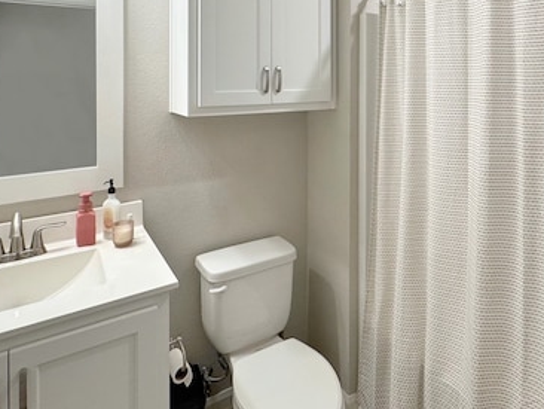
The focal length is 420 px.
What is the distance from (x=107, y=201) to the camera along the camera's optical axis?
5.82ft

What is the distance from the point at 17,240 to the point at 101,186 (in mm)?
322

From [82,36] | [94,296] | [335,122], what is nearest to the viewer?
[94,296]

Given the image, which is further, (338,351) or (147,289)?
(338,351)

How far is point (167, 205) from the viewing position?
198 cm

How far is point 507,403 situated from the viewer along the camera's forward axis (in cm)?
142

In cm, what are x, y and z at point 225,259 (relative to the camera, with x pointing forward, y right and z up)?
(195, -18, -23)

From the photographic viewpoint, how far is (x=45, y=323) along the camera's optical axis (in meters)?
1.27

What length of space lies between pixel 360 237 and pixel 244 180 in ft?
2.05

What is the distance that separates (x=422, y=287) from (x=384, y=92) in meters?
0.82

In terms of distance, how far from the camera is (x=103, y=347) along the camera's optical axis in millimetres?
1379

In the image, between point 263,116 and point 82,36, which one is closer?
point 82,36

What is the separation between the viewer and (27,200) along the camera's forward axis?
1.72m

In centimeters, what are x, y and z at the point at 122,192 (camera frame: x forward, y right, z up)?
(189, -59, 6)

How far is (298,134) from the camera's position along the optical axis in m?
2.21

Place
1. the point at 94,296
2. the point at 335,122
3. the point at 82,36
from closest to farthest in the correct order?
the point at 94,296 < the point at 82,36 < the point at 335,122

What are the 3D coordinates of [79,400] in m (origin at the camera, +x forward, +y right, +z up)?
(1.38, -0.51, -0.53)

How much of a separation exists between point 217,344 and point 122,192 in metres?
0.74

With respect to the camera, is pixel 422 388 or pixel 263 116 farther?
pixel 263 116

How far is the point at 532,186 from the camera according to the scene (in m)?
1.23

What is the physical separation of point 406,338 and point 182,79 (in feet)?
4.48

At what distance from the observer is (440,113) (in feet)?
4.78

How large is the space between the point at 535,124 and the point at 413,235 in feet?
2.14
